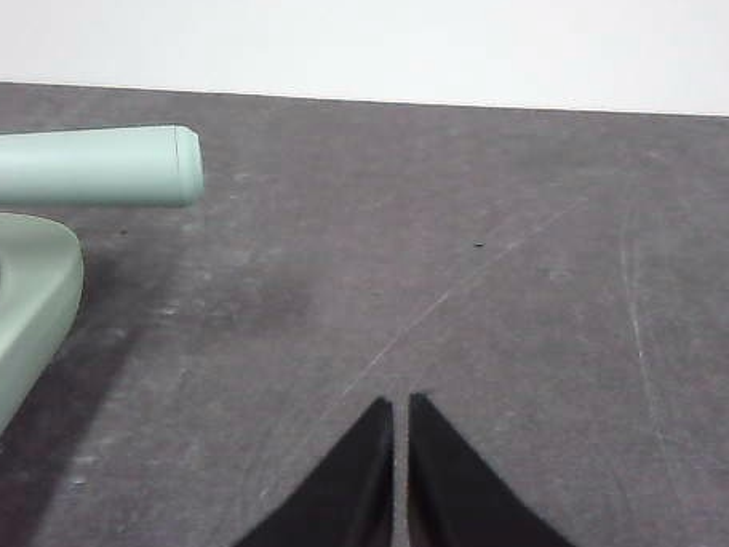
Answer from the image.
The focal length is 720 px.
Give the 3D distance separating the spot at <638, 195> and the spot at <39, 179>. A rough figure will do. 424 millimetres.
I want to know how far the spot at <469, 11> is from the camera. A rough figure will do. 659 millimetres.
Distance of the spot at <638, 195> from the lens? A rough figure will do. 537 millimetres.
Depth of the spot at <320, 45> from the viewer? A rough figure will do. 682 millimetres.
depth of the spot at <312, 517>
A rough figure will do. 85 millimetres.
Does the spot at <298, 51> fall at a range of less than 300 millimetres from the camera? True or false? False.
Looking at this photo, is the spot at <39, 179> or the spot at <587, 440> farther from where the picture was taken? The spot at <587, 440>.
